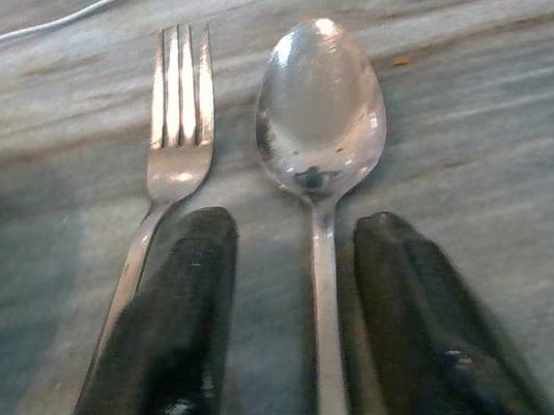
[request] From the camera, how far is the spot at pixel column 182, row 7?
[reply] That's 21.1 centimeters.
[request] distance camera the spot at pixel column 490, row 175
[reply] I'd say 10.9 centimeters.
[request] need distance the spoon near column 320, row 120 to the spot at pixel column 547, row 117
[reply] roughly 6.3 centimeters
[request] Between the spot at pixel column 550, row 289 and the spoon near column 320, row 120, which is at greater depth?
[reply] I'd go with the spoon near column 320, row 120.
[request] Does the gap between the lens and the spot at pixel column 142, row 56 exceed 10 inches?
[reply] no
